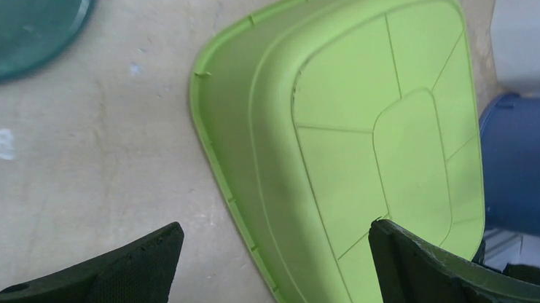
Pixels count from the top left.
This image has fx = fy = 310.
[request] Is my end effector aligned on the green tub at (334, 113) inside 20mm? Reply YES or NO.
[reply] NO
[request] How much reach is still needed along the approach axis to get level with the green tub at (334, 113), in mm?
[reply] 86
